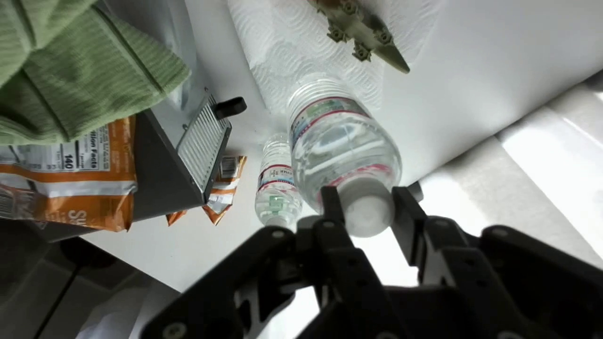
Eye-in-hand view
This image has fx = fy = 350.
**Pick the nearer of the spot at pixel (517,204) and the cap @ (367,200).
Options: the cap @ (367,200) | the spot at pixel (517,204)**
the cap @ (367,200)

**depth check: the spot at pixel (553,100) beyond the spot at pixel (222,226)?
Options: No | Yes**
No

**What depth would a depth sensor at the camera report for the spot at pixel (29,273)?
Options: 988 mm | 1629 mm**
1629 mm

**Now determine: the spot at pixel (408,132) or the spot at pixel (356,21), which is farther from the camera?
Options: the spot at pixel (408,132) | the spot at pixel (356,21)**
the spot at pixel (408,132)

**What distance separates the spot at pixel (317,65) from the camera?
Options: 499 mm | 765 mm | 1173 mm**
499 mm

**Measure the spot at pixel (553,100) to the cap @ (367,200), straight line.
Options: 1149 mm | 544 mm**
544 mm

